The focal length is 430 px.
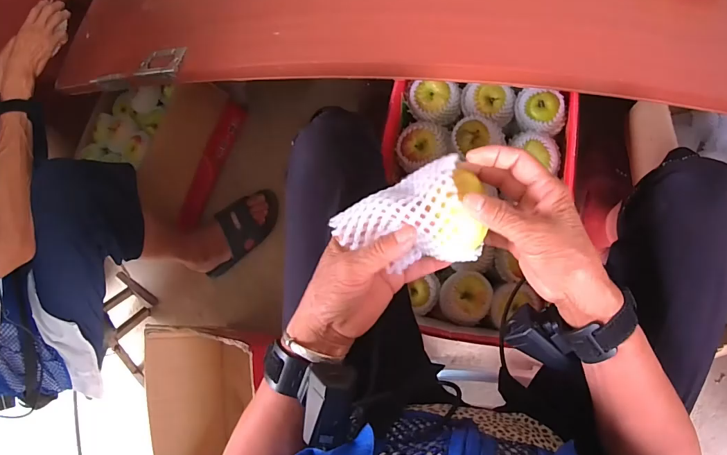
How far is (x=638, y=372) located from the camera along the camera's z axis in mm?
251

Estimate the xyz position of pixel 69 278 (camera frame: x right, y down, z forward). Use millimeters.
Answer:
(-502, 92, 593)

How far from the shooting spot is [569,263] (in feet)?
0.843

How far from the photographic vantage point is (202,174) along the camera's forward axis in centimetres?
89.4

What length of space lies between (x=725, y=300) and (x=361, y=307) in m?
0.297

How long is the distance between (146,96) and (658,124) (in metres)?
0.923

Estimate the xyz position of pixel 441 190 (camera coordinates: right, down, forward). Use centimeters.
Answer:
(5.4, -2.6, 29.3)

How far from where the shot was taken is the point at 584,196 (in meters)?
0.670

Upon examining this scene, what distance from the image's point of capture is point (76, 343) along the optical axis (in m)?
0.620

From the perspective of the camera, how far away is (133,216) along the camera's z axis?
0.651m

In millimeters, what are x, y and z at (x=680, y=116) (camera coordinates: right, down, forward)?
(540, -188, 569)

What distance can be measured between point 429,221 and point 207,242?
2.333 feet

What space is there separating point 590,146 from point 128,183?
807mm

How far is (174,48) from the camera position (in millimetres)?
555

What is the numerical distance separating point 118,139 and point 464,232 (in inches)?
31.05

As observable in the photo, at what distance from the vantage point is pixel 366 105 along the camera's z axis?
0.861 meters

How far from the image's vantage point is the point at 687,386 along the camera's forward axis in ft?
0.861

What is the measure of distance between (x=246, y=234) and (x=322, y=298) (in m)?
0.652
